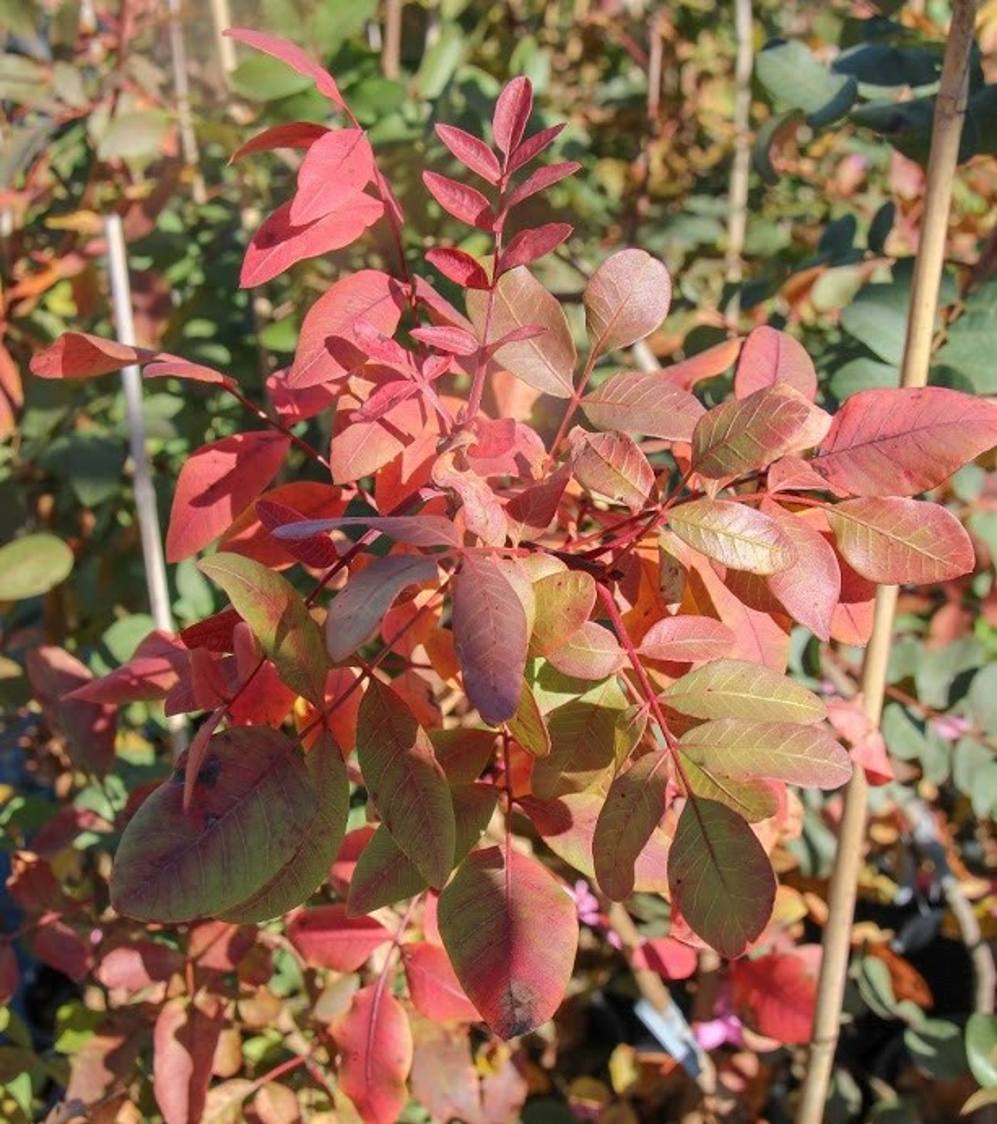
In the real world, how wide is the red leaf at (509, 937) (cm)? 4.2 centimetres.
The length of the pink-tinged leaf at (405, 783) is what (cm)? 6.5 centimetres.
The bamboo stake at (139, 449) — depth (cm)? 90.0 centimetres.
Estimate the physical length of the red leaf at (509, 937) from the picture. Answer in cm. 5.9 centimetres.
